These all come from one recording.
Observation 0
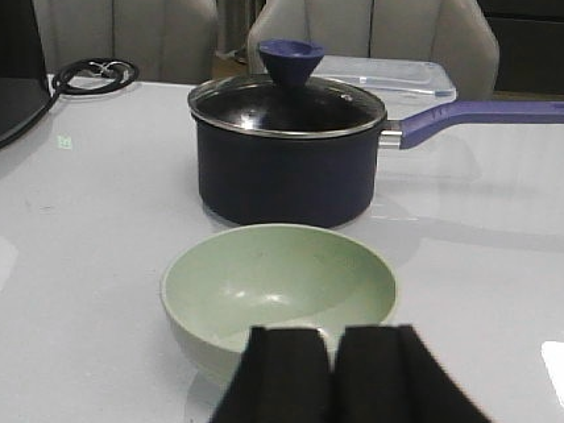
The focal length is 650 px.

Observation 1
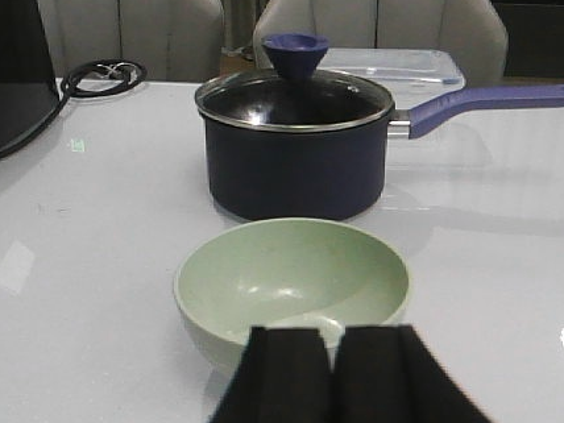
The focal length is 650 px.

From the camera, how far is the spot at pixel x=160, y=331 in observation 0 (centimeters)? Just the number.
42.6
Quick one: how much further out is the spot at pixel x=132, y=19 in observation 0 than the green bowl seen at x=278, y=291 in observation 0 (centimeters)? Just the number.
112.3
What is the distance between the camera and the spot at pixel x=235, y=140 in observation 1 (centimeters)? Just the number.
52.0
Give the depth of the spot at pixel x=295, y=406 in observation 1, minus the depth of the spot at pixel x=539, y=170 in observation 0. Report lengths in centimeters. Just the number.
-61.0
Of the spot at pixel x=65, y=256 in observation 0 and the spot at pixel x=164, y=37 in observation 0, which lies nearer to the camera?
spot at pixel x=65, y=256 in observation 0
